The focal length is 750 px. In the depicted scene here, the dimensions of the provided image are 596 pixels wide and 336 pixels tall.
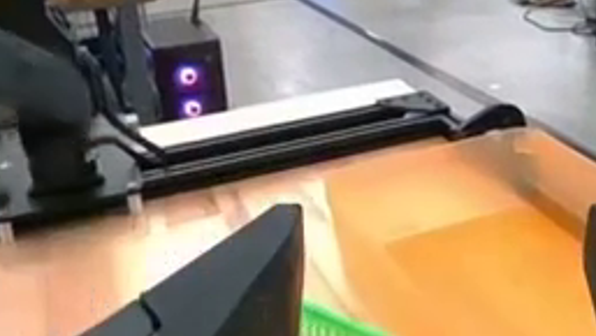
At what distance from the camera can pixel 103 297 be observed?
56.2cm

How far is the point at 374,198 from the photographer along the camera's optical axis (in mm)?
586

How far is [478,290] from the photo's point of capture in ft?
1.674

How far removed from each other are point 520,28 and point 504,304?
143.01 inches

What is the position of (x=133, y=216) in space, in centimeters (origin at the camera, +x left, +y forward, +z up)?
(13.8, 67.0, -4.0)

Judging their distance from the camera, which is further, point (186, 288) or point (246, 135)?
point (246, 135)

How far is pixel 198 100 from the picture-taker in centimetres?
262.8

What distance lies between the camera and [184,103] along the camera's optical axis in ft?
8.561

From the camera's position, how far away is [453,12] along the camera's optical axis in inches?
166.87

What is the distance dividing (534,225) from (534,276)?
0.068 metres

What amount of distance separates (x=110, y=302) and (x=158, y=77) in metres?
2.051

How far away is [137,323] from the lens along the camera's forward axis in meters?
0.073

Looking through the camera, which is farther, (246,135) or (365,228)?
(246,135)

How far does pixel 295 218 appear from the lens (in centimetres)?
10.2

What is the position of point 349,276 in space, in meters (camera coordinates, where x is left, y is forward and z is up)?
(-0.038, 0.541, -0.076)

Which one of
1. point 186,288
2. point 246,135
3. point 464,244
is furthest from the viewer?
point 246,135

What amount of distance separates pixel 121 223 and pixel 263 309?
0.592m

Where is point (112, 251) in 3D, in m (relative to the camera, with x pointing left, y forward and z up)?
(0.144, 0.621, -0.064)

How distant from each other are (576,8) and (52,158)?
3977 millimetres

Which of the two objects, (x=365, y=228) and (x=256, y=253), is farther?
(x=365, y=228)

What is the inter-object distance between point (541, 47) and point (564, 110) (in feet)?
2.660

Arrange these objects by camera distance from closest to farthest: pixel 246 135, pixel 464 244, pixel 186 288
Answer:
pixel 186 288, pixel 464 244, pixel 246 135

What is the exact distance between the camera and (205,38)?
8.470 ft
